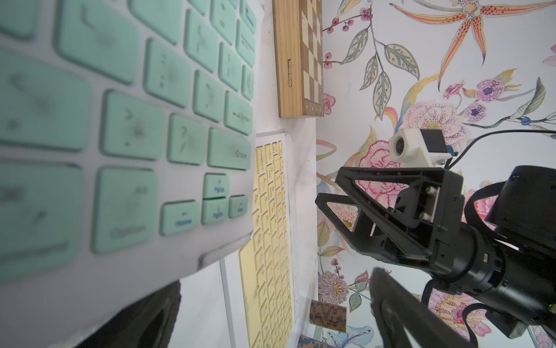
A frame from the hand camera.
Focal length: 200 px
alignment offset from the tool axis to the mint keyboard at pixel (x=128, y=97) (cm) ... left 3.6 and up 8.1
the mint keyboard depth (cm) ... 4.7
L/R of the mint green keypad at pixel (x=97, y=41) w.r.t. gripper ... left
lens-to-mint green keypad at pixel (x=97, y=41) distance (cm) ... 4.1
